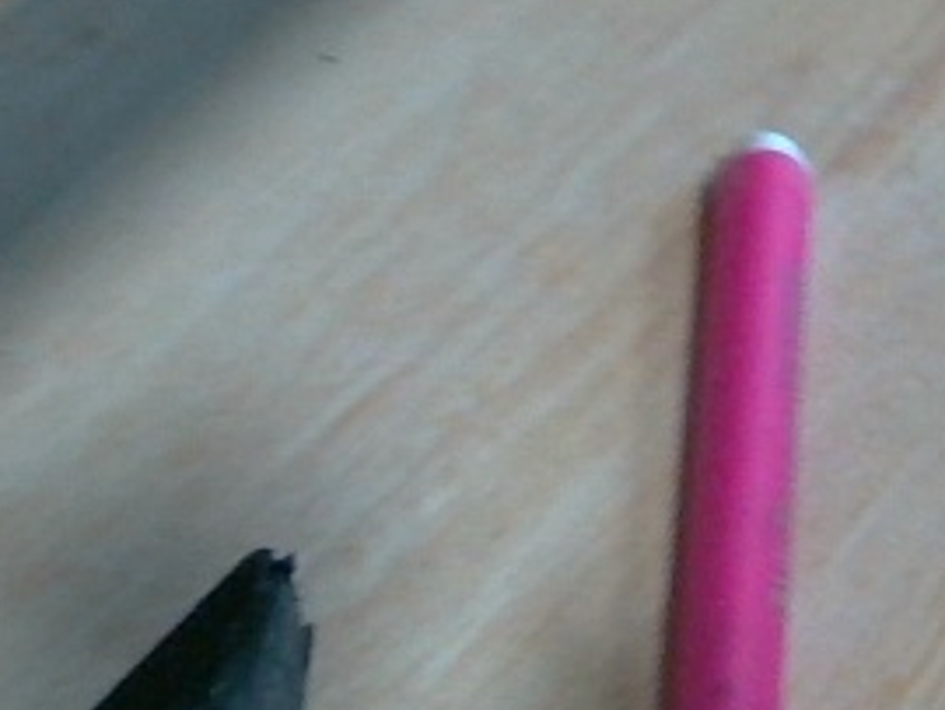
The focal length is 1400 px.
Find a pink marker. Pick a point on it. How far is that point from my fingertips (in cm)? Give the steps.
Where the fingertips would meet: at (658, 588), depth ≈ 10.2 cm
Pink marker: at (733, 561), depth ≈ 19.5 cm
Ahead = object depth − fingertip depth = 19.5 − 10.2 = 9.3 cm
Right of the fingertips ≈ 2.0 cm
Down from the fingertips ≈ 1.3 cm
Total distance = √(ahead² + right² + down²) = √(9.3² + 2.0² + 1.3²) = 9.6 cm
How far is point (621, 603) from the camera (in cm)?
20.2
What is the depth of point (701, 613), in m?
0.193
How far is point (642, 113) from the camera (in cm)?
23.8
